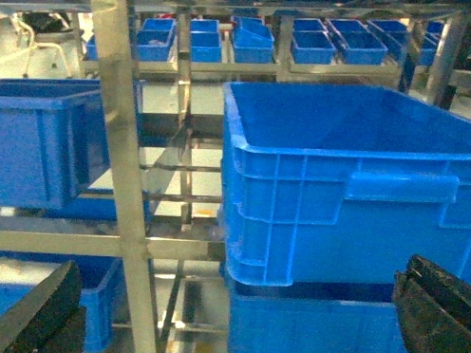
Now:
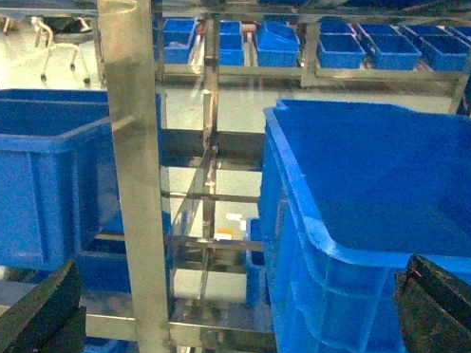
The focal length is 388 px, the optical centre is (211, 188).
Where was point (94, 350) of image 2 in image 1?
[87, 292]
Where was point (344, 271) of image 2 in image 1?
[252, 159]
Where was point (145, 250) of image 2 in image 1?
[126, 175]
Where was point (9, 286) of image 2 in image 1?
[19, 219]
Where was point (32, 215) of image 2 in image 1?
[37, 162]
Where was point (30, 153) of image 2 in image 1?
[36, 110]
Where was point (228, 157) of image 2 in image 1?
[201, 137]
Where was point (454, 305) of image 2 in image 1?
on the gripper
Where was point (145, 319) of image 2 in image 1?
[128, 235]
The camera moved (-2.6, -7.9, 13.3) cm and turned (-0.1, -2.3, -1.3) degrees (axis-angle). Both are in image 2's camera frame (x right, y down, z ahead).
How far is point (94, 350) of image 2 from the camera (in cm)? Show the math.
Same point in image 1: (87, 292)
Lens distortion: small
With the camera's turn undone = (87, 292) rotated by (0.1, 2.3, 1.3) degrees = (102, 287)
Disparity in y = 287 − 350 = -63 px
Pixels from centre = 287 − 188 = 99 px
Depth = (focal length × move down − pixels from centre × move ahead) / disparity = (388 × (-7.9) − 99 × 13.3) / (-63) = (-3065.2 − 1316.7) / (-63) = -4381.9 / (-63) = 69.6 cm
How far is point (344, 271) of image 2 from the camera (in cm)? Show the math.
Same point in image 1: (252, 159)
Lens distortion: small
With the camera's turn undone = (252, 159) rotated by (0.1, 2.3, 1.3) degrees = (268, 159)
Disparity in y = 159 − 271 = -112 px
Pixels from centre = 159 − 188 = -29 px
Depth = (focal length × move down − pixels from centre × move ahead) / disparity = (388 × (-7.9) − (-29) × 13.3) / (-112) = (-3065.2 − (-385.7)) / (-112) = -2679.5 / (-112) = 23.9 cm
